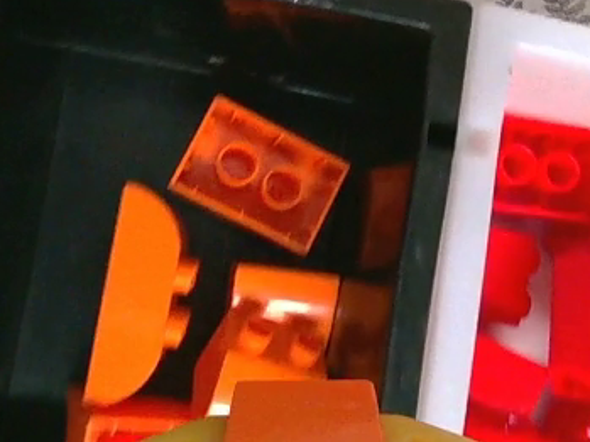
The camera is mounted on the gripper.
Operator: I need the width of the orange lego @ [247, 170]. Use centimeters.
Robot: Probably around 3.2 centimeters.
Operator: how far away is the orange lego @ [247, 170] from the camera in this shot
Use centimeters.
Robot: Its depth is about 20.9 centimeters.
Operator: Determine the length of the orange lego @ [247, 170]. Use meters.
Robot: I make the orange lego @ [247, 170] about 0.047 meters.
